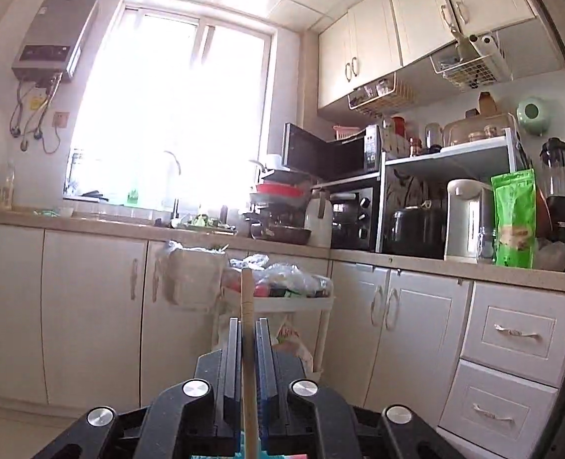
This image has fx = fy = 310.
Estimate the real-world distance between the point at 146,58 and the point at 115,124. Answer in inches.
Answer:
Approx. 19.4in
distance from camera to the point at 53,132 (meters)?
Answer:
Approx. 1.195m
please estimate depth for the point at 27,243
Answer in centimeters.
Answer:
Approx. 75.4cm
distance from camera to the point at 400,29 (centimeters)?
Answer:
Approx. 122.3cm
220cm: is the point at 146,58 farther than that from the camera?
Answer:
No
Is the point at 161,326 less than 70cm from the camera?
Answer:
No
